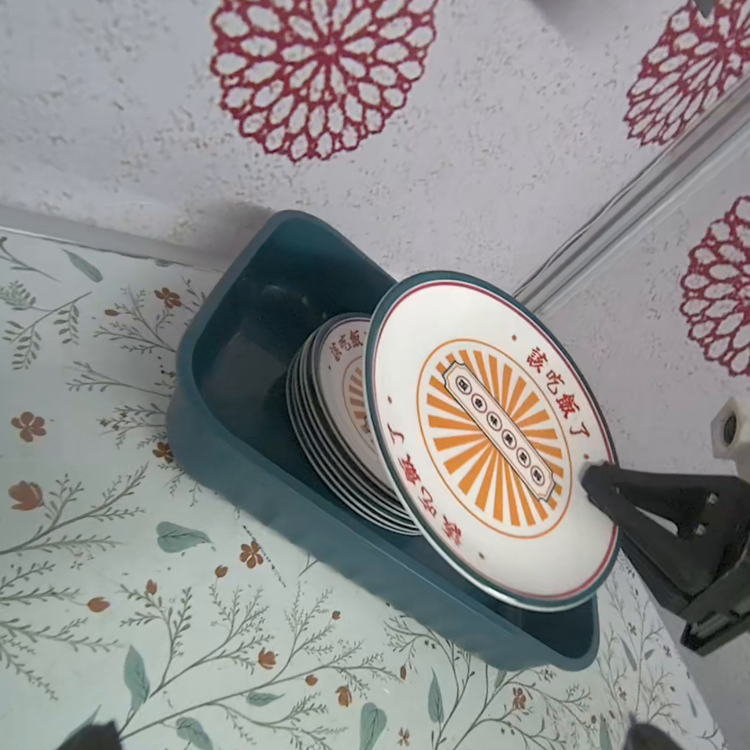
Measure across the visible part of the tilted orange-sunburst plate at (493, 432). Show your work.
Real span ≈ 18.4 cm
Edges: (404, 281), (584, 600)
Span in the image = √((584 − 404)² + (600 − 281)²) = 366 px
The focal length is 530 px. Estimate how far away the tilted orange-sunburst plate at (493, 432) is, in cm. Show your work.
Depth = focal length × real span / span in the image = 530 × 18.4 / 366 = 26.6 cm
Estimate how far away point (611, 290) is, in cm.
71.2
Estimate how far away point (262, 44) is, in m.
0.361
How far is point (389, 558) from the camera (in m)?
0.312
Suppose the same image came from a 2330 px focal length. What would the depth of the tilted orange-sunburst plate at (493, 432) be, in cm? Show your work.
Depth = focal length × real span / span in the image = 2330 × 18.4 / 366 = 117.1 cm
